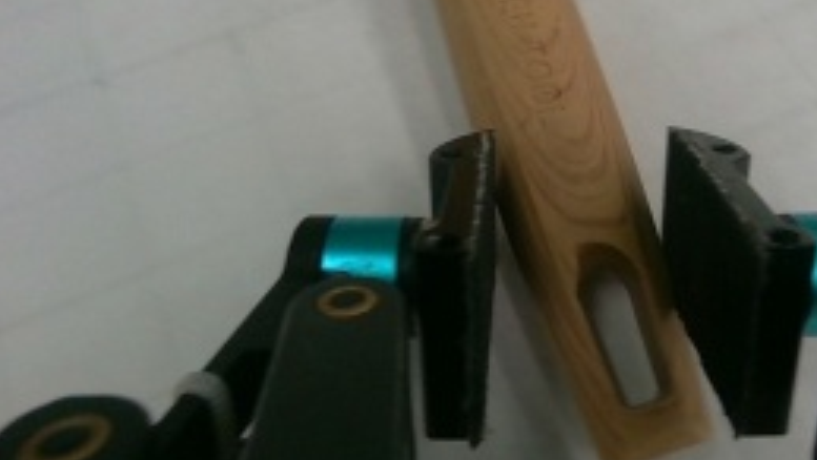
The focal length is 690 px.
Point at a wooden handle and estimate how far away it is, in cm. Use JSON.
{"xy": [572, 206], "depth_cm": 9.1}
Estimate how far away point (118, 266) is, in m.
0.109
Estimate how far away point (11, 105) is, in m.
0.121
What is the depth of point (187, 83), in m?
0.124
